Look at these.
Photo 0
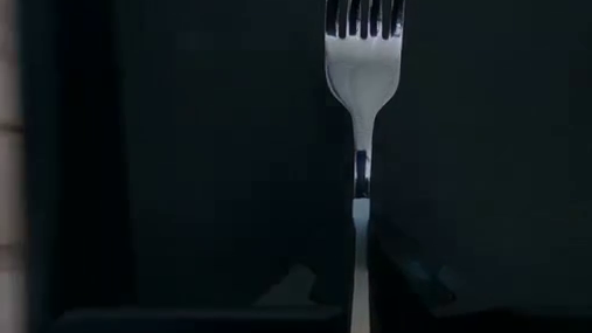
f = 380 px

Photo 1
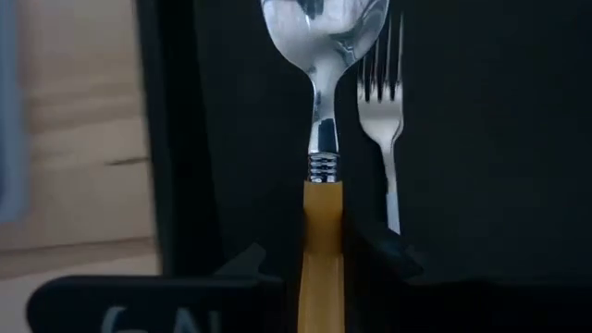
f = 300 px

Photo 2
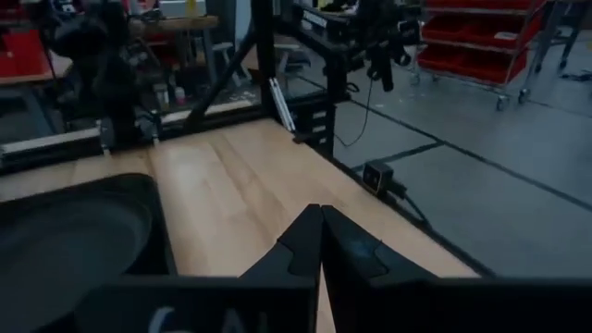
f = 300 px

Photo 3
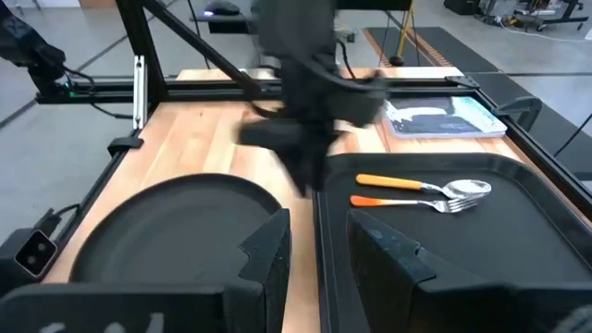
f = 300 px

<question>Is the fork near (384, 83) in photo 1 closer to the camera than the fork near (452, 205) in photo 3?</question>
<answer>yes</answer>
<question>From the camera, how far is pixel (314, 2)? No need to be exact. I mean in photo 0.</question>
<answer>approximately 0.14m</answer>
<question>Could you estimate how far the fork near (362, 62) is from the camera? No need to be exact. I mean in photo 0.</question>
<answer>approximately 0.12m</answer>
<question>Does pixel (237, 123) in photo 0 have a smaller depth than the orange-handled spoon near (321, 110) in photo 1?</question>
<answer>no</answer>
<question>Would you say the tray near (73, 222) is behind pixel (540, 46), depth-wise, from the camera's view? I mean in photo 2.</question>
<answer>no</answer>
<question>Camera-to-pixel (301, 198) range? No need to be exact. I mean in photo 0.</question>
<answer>approximately 0.13m</answer>
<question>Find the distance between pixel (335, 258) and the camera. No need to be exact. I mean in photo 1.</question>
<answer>approximately 0.10m</answer>
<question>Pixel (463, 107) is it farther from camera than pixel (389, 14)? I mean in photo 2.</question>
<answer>yes</answer>
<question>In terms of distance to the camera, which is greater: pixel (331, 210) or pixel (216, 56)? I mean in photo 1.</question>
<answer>pixel (216, 56)</answer>
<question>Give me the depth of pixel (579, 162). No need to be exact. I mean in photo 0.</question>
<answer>approximately 0.14m</answer>
